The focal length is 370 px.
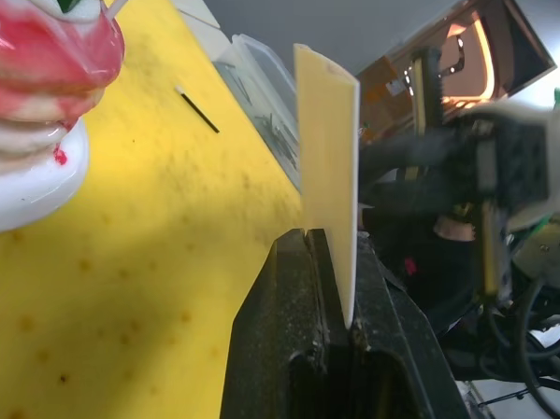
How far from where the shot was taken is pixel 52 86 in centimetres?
11.3

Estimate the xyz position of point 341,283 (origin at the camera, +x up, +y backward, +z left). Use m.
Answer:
(-0.013, -0.066, -0.011)

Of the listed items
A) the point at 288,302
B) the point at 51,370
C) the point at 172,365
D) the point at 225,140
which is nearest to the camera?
the point at 288,302

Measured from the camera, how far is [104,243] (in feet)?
0.535

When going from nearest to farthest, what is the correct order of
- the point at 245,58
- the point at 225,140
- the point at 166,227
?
the point at 166,227
the point at 225,140
the point at 245,58

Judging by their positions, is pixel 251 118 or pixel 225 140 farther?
pixel 251 118

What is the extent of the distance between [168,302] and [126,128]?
110 mm

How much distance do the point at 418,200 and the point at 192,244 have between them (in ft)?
0.409

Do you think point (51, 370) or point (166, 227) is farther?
point (166, 227)

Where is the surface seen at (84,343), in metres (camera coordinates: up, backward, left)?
(-0.048, -0.132, 0.070)

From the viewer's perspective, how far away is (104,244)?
0.533 ft

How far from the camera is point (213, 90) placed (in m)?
0.374

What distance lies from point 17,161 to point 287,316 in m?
0.123

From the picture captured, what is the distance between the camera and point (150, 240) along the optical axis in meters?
0.187

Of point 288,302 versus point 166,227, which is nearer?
point 288,302

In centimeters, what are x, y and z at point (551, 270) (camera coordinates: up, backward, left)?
(-4.2, -25.0, -18.7)

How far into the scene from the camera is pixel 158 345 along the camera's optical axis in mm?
157

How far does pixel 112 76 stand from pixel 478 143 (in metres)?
0.149

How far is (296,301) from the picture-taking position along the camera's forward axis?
65 millimetres

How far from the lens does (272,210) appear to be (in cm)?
33.0

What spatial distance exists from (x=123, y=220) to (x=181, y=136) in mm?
106

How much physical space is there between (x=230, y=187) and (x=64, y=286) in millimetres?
162

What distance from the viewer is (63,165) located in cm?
15.2
